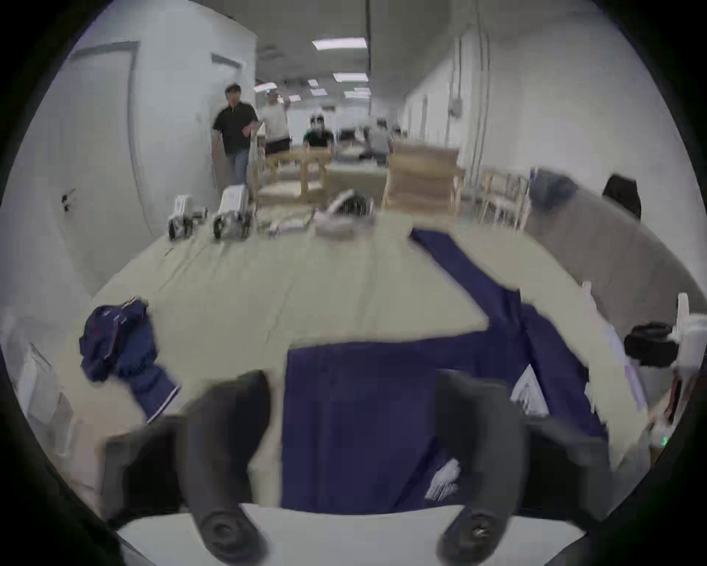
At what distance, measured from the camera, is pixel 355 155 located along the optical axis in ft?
14.325

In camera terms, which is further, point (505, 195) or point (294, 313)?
point (505, 195)

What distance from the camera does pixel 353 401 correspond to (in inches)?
10.71

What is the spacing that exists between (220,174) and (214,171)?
0.181 metres

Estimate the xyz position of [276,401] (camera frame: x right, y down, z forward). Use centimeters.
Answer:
(-11.3, 17.3, 26.3)

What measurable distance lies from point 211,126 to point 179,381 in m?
2.965

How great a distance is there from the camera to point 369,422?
0.247m

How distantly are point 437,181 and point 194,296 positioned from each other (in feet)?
4.459

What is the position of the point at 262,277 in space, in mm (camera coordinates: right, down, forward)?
(-230, -15, 500)

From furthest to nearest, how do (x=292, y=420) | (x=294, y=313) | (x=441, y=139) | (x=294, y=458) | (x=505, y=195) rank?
(x=441, y=139), (x=505, y=195), (x=294, y=313), (x=292, y=420), (x=294, y=458)

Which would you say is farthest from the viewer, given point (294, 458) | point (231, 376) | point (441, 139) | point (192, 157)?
point (441, 139)

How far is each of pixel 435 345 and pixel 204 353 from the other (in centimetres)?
42.7

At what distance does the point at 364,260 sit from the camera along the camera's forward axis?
0.569 metres

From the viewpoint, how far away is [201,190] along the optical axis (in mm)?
1896

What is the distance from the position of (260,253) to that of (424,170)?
3.383 ft

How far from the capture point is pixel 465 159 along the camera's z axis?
2829mm

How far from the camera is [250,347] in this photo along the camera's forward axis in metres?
0.336

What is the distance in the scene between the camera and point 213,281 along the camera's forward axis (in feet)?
1.592

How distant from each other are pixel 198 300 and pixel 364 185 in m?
1.784

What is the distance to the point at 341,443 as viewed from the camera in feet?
0.730

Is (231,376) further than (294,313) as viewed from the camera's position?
No

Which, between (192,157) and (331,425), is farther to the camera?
(192,157)

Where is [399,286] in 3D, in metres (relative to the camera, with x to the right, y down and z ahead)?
(0.107, 0.007, 0.483)
